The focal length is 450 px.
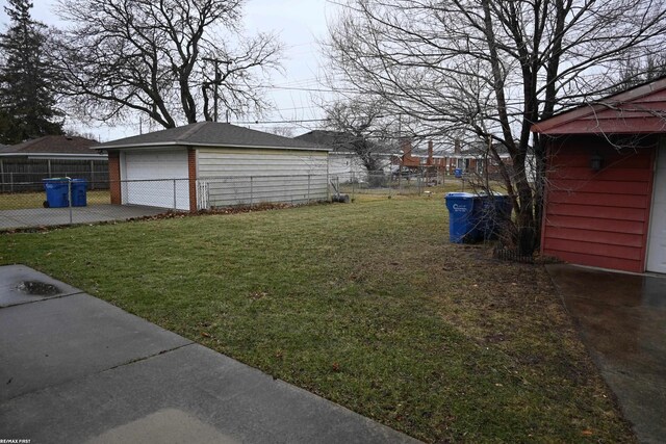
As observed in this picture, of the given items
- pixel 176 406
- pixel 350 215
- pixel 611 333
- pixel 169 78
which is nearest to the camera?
pixel 176 406

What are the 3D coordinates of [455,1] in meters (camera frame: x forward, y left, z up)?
(6.73, -1.83, 3.30)

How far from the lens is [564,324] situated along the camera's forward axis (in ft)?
15.3

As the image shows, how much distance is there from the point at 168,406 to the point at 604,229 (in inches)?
271

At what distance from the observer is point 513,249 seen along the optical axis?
771cm

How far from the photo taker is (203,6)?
2625cm

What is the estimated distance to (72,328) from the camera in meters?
4.49

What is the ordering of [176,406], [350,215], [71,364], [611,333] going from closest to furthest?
[176,406], [71,364], [611,333], [350,215]

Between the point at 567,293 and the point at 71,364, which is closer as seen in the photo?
the point at 71,364

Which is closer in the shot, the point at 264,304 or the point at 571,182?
the point at 264,304

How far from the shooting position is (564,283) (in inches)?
247

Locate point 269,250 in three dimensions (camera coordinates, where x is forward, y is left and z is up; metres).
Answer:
(8.55, 1.22, -0.53)

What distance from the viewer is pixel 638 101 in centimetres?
609

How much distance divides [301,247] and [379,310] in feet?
12.9

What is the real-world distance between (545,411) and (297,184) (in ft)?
55.8

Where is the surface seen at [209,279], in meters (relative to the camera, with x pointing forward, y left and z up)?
(6.33, 1.73, -0.80)

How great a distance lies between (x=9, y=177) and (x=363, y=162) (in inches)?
937

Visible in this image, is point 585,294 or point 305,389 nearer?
point 305,389

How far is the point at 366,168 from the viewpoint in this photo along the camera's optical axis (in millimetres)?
10883

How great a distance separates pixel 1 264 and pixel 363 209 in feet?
37.1

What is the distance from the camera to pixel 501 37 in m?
6.97

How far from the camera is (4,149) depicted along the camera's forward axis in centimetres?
3108

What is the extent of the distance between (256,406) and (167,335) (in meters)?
1.64
